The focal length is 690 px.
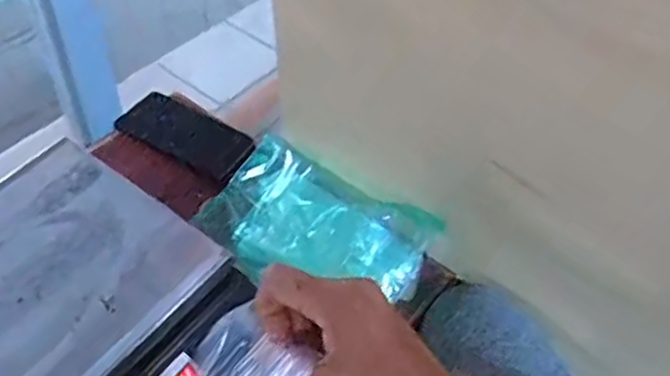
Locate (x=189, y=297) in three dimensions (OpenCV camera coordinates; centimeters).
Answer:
(-12.5, 9.5, 59.6)

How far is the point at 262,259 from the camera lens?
0.732 meters

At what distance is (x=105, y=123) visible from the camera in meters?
0.835

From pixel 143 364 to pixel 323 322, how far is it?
0.852 ft

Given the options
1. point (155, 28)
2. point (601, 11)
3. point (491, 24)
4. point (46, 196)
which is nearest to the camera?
point (601, 11)

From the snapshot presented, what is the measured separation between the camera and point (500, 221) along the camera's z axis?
645 millimetres

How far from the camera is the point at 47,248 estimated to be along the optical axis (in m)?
0.612

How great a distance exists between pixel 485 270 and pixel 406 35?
0.258m

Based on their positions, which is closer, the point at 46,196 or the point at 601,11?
the point at 601,11

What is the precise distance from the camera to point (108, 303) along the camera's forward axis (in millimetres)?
582

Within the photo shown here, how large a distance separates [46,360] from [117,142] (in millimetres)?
349

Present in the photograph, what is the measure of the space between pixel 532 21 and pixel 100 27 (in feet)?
6.717

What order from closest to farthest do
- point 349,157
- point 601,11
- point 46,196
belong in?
point 601,11, point 46,196, point 349,157

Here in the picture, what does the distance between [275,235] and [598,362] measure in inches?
13.97

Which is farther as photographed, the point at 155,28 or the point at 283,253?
the point at 155,28

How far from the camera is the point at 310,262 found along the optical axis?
717 millimetres

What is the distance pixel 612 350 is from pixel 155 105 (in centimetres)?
58.8

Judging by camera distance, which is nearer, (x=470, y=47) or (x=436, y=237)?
(x=470, y=47)

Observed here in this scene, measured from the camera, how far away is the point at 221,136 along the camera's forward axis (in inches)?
33.65

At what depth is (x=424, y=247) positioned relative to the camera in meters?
0.732

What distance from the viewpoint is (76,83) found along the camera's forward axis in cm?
80.8

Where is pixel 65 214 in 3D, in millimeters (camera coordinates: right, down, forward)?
(-247, 24, 636)

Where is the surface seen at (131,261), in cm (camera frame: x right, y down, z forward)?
(-17.7, 6.4, 60.3)
